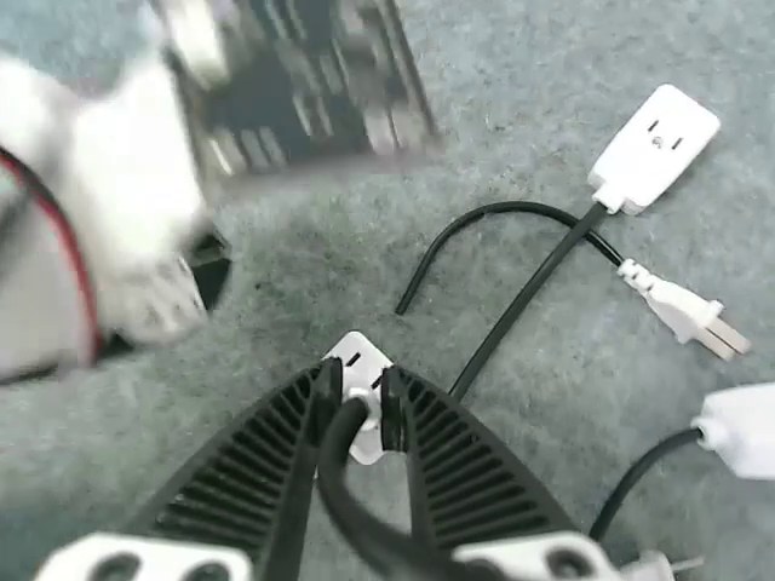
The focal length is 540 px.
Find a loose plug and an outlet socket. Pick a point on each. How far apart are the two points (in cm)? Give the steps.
Loose plug: pixel (696, 320), depth ≈ 20.4 cm
Outlet socket: pixel (654, 145), depth ≈ 22.4 cm
Difference across the image ≈ 7.0 cm
Depth difference = 22.4 − 20.4 = 2.0 cm
Distance = √(difference across the image² + depth difference²) = √(7.0² + 2.0²) = 7.3 cm
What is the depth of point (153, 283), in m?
0.120
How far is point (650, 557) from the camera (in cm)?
19.4
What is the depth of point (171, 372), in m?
0.213
